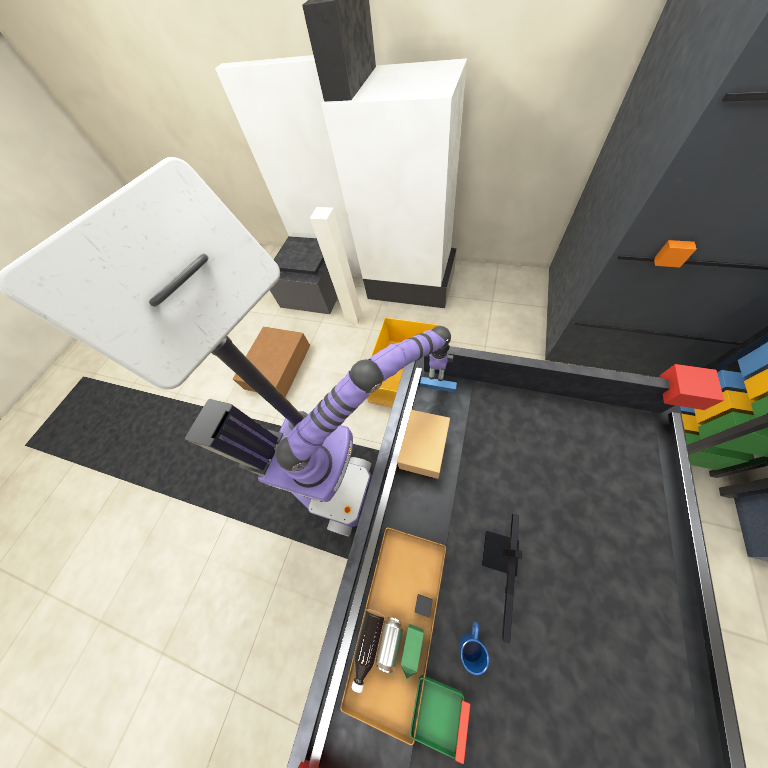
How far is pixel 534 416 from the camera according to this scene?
4.024 ft

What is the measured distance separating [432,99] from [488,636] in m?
2.254

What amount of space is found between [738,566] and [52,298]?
2.825 m

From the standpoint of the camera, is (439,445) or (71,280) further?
(439,445)

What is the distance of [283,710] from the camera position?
1.520 m

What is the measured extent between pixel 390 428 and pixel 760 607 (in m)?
2.101

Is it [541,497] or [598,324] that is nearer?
[541,497]

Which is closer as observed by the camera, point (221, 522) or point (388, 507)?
point (388, 507)

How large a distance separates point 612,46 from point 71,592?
454.0 centimetres

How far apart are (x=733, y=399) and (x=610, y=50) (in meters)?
1.934

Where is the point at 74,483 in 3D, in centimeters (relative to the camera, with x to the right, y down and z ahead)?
(-241.0, 77.5, 229.4)

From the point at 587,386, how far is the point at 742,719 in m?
1.703

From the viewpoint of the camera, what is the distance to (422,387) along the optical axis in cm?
136.3

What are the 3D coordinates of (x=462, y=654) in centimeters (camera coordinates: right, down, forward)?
(23.9, 82.2, 89.6)

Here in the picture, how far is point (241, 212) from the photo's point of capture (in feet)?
10.443

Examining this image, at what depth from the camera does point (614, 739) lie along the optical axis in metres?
0.782

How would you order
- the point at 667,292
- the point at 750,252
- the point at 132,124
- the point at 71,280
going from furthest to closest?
the point at 132,124 → the point at 667,292 → the point at 750,252 → the point at 71,280

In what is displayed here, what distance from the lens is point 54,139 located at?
269.9cm

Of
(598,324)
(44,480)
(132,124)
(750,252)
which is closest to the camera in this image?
(750,252)

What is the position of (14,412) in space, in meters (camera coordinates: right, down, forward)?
(-3.411, 0.263, 2.720)

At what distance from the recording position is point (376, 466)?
118.9 cm

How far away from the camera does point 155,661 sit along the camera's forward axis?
168.6cm

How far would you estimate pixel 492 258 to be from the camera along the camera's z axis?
2.833 metres
